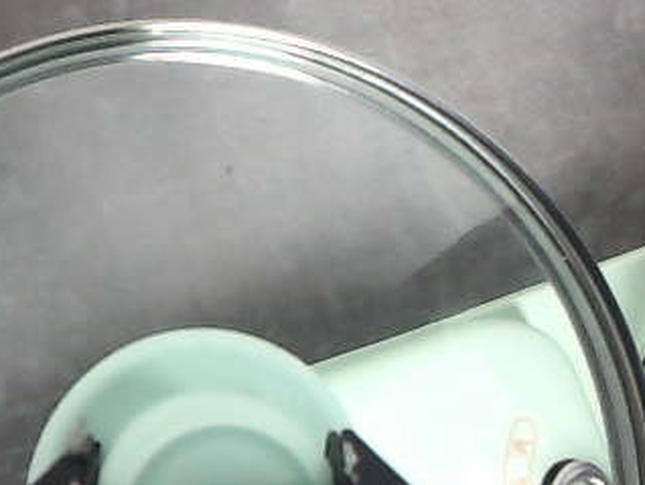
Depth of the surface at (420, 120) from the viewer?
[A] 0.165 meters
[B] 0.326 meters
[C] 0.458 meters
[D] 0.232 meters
[A] 0.165 meters
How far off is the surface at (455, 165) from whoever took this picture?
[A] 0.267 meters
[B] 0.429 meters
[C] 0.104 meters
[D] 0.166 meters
[D] 0.166 meters
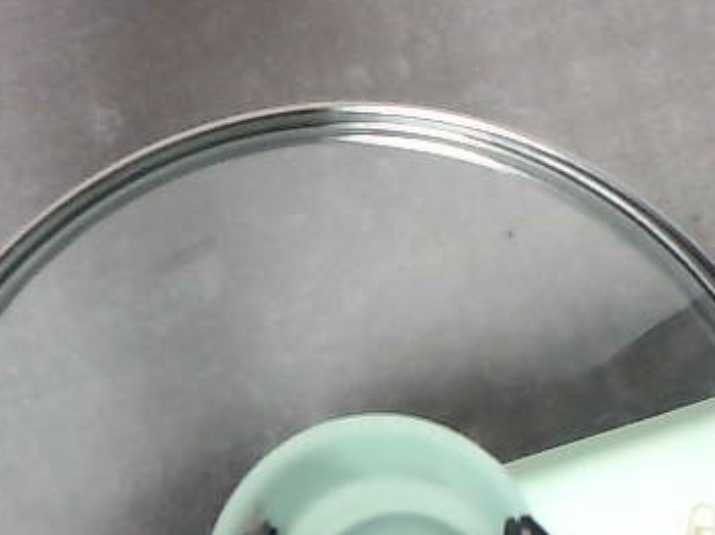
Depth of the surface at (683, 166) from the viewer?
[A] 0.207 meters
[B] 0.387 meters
[B] 0.387 meters
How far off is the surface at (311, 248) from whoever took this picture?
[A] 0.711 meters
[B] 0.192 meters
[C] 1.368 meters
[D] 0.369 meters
[D] 0.369 meters
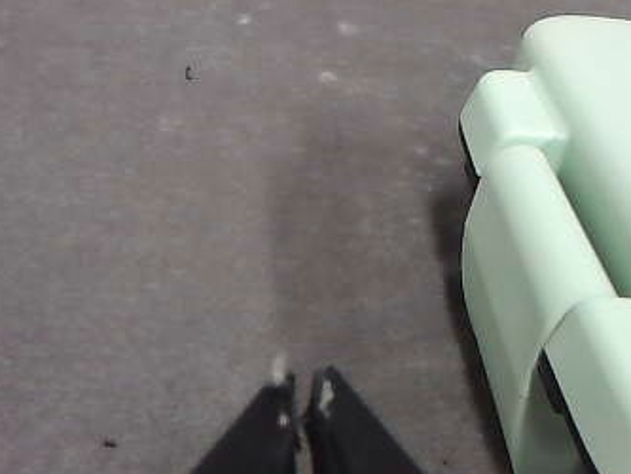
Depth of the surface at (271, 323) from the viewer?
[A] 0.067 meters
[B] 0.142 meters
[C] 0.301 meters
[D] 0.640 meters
[C] 0.301 meters
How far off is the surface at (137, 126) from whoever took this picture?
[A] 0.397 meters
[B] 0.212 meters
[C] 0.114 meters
[A] 0.397 meters
